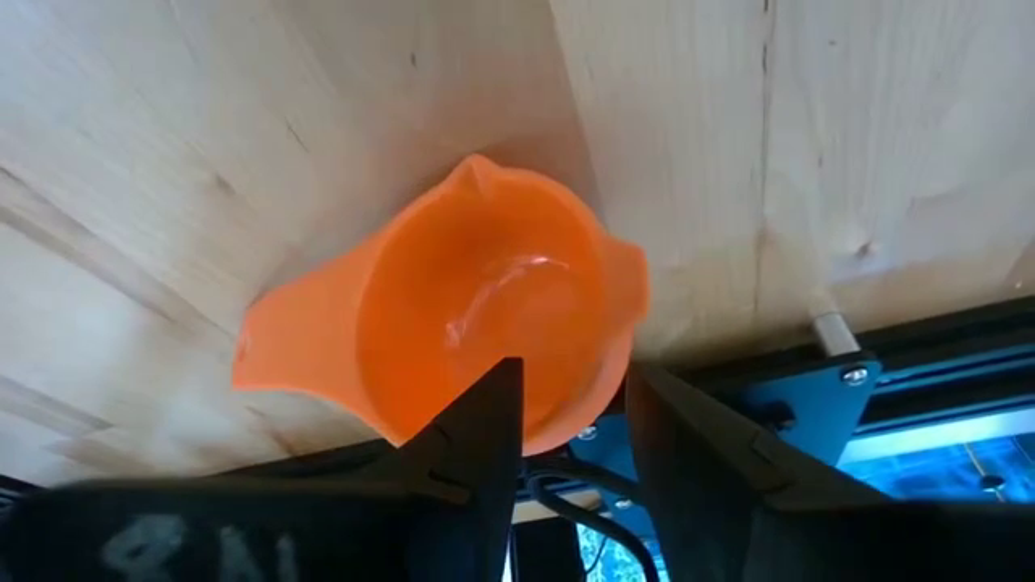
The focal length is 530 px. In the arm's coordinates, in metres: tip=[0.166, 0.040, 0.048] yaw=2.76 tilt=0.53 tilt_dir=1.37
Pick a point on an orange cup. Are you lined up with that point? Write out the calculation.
Orange cup: pixel (494, 277)
Spot straight below the gripper: (541, 224)
Error right in the picture: about -0.013 m
Error up in the picture: about -0.021 m
Picture right, in the arm's axes = (cos(yaw), sin(yaw)) = (cos(2.76), sin(2.76)) = (-0.928, 0.372)
Picture up, in the arm's axes = (-sin(yaw), cos(yaw)) = (-0.372, -0.928)
Move = error right * picture right + error up * picture up = -0.013 * (-0.928, 0.372) + (-0.021) * (-0.372, -0.928) = (0.020, 0.015) m
Target = tip + move = (0.166, 0.040) + (0.020, 0.015) = (0.186, 0.055) m
Length of the move = sqrt(0.020^2 + 0.015^2) = 0.025 m
Lined up (within 0.02 m)? 0.025 >= 0.02, so no
